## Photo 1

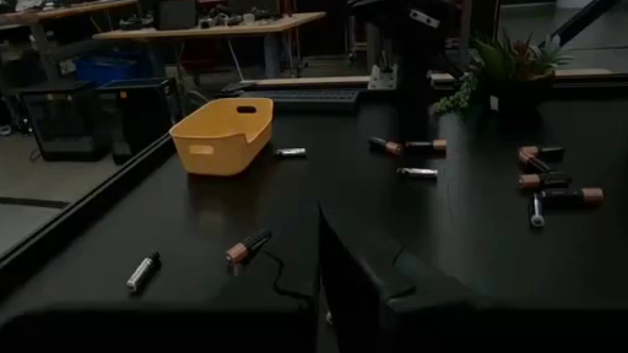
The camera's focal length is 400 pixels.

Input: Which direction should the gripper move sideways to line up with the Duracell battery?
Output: Right
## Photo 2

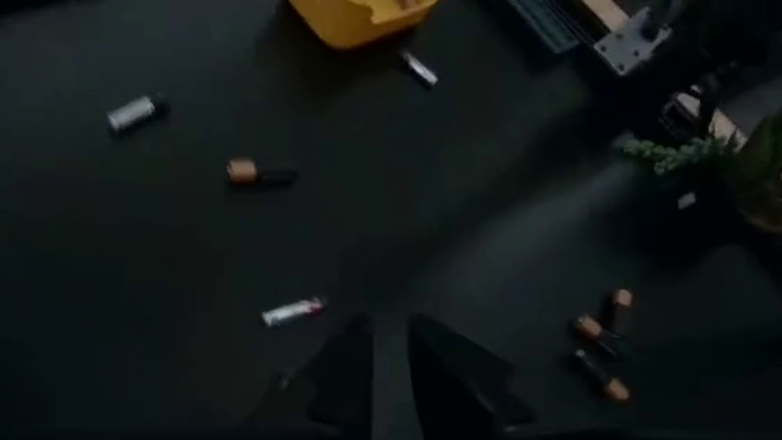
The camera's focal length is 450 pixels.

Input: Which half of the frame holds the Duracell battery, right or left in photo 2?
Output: Right
